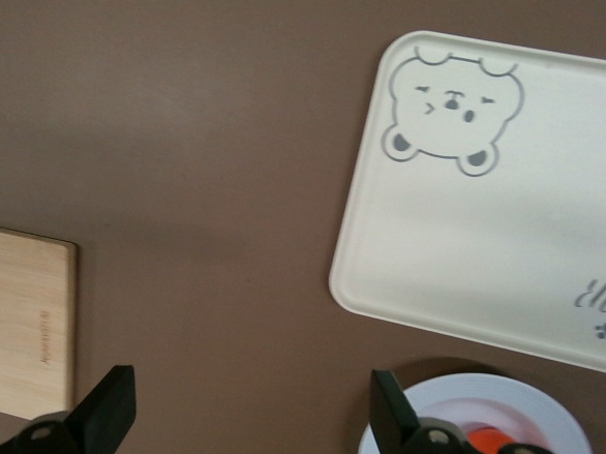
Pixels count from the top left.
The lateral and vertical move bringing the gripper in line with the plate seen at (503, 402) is 23.0 centimetres to the right and 11.6 centimetres down.
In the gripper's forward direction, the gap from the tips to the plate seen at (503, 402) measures 21.5 centimetres.
